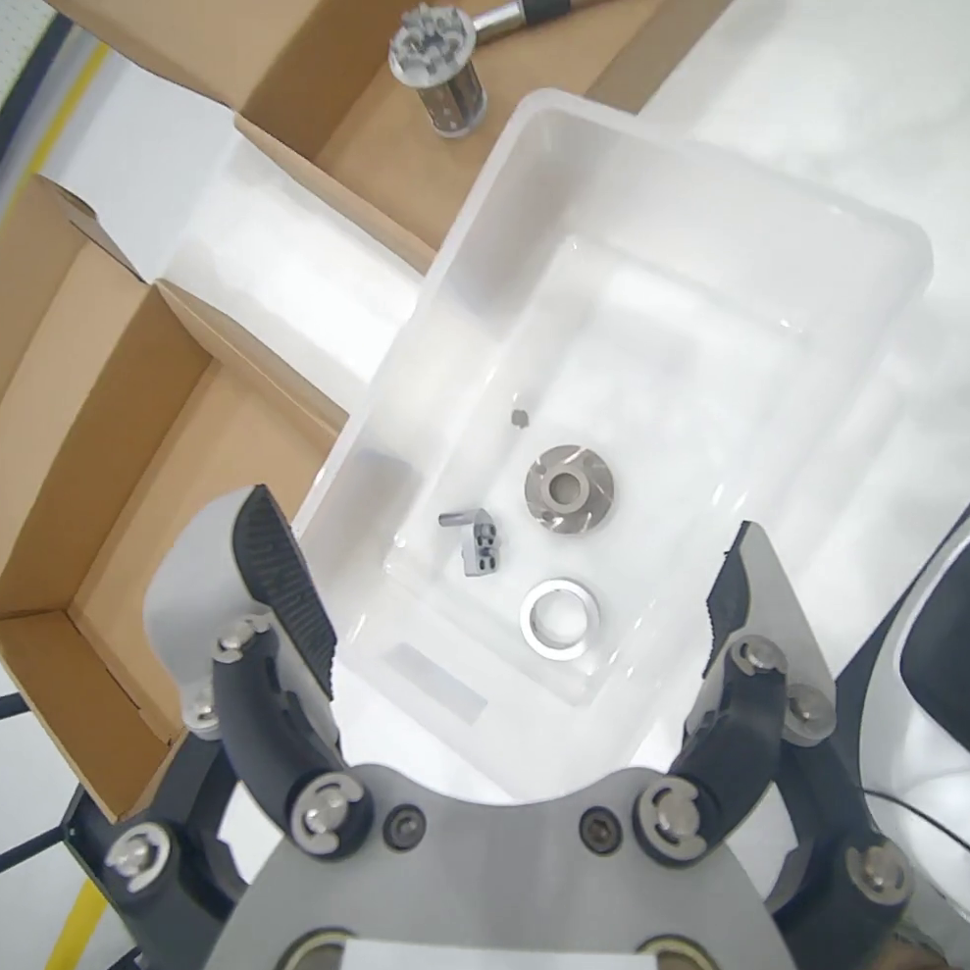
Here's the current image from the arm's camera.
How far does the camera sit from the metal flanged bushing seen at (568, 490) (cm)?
29.2cm
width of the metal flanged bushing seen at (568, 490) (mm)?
55mm
